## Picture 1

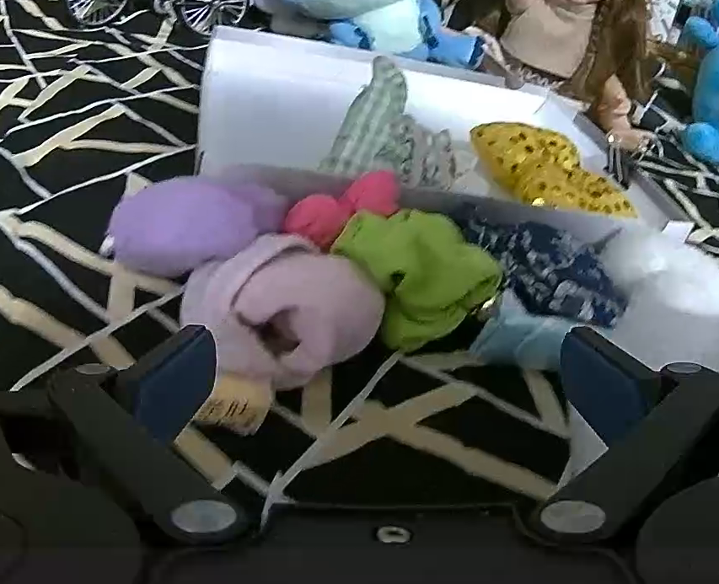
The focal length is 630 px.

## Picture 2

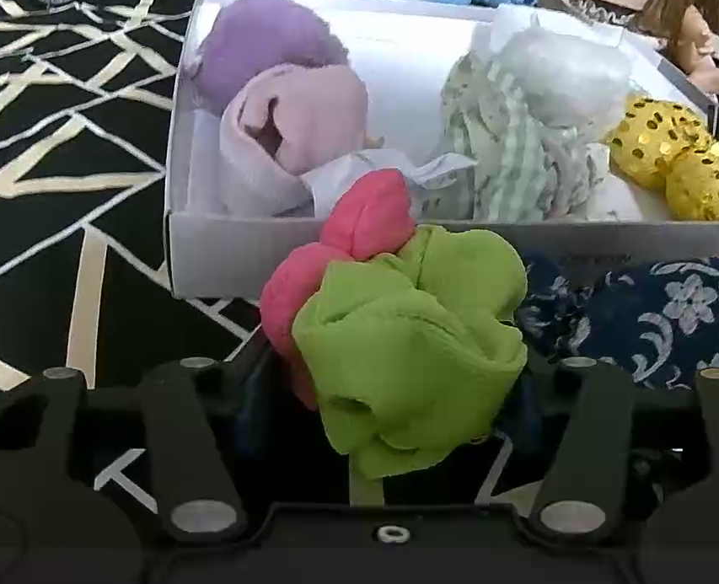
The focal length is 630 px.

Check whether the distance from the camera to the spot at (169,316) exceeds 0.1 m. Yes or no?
Yes.
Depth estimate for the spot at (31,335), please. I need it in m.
0.18 m.
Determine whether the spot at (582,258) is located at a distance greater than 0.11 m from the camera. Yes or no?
Yes.
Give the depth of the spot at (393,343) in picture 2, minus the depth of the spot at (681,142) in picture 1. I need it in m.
-0.49 m.
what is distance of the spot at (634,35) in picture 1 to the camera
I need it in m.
0.53 m.
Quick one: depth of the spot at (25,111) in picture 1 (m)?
0.32 m.
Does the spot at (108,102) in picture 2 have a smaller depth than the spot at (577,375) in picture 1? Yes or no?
No.
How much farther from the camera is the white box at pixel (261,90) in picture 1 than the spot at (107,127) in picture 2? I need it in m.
0.16 m.
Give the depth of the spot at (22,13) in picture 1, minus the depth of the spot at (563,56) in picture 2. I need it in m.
0.23 m.
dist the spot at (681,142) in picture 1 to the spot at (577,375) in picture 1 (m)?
0.60 m.
